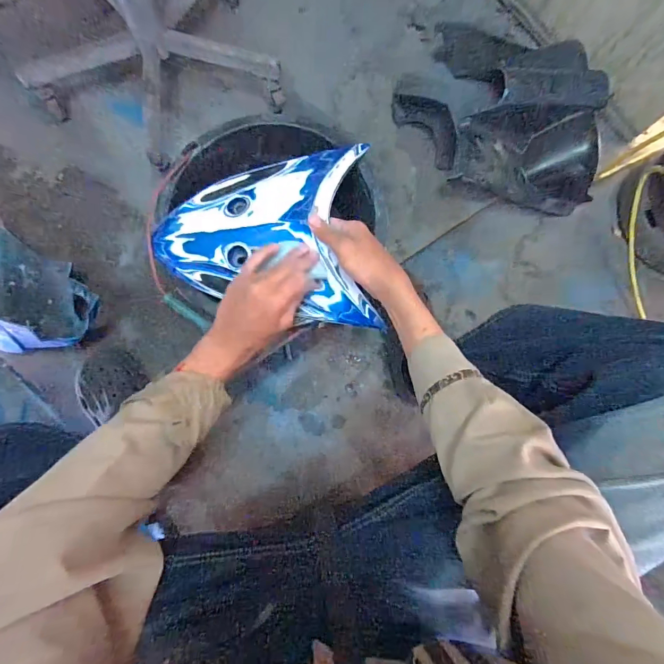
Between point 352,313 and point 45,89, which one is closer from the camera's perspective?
point 352,313

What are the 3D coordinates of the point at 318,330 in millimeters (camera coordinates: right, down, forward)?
(-27, -4, 813)

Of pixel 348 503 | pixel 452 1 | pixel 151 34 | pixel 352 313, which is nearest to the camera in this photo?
pixel 348 503

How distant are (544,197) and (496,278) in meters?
0.20

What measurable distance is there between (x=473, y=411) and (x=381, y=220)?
567 millimetres

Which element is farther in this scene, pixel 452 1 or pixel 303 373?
pixel 452 1

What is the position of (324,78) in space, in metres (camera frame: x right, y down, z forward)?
(-0.018, -0.580, 0.902)

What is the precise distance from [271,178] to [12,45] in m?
1.05

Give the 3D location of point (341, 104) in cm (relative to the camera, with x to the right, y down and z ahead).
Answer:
(2.2, -51.1, 88.4)

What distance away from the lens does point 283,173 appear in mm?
563

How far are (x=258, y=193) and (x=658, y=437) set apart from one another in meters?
0.52

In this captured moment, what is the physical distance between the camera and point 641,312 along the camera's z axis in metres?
0.80

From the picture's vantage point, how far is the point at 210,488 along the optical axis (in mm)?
740

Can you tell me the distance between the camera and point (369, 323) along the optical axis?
53.7 centimetres

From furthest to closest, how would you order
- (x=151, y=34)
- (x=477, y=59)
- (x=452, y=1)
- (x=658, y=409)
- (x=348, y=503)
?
(x=452, y=1) → (x=477, y=59) → (x=151, y=34) → (x=348, y=503) → (x=658, y=409)

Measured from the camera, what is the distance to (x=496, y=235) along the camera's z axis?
0.87 metres

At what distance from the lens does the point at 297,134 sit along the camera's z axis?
0.59 meters

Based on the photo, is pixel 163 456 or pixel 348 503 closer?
pixel 163 456

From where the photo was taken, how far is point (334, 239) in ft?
1.62

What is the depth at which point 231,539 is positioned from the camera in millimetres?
392

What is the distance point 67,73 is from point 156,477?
2.950 feet

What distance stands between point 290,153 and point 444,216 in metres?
0.40

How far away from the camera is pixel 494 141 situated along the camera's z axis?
0.82 meters
